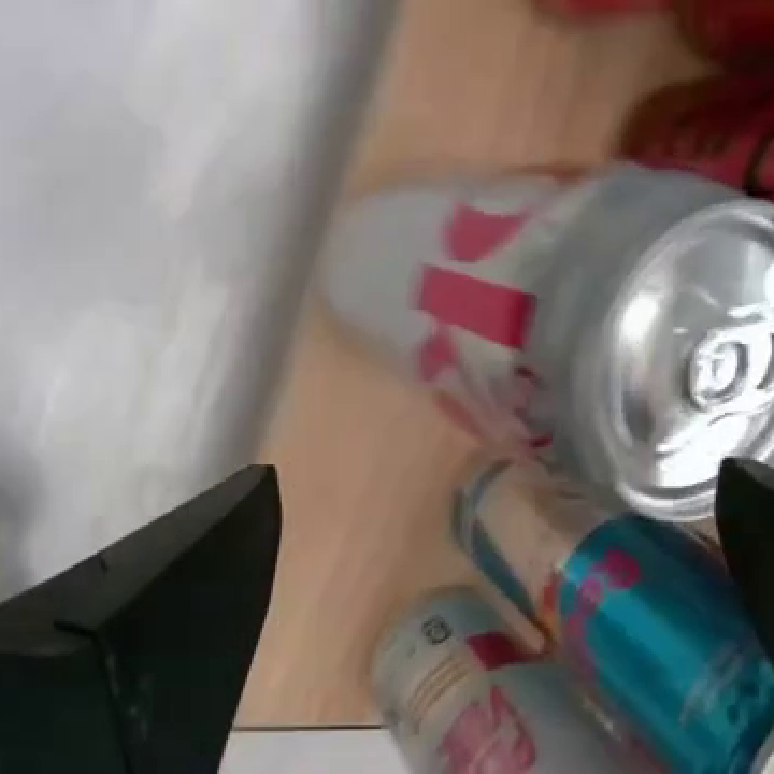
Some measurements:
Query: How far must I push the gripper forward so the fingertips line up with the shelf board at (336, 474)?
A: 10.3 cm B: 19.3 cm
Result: A
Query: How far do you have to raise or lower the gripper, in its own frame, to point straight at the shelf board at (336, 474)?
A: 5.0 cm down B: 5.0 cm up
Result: A
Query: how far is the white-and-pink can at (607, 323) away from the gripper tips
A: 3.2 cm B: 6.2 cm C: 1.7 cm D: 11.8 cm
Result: A
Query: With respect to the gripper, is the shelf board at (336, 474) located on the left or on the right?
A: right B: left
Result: B
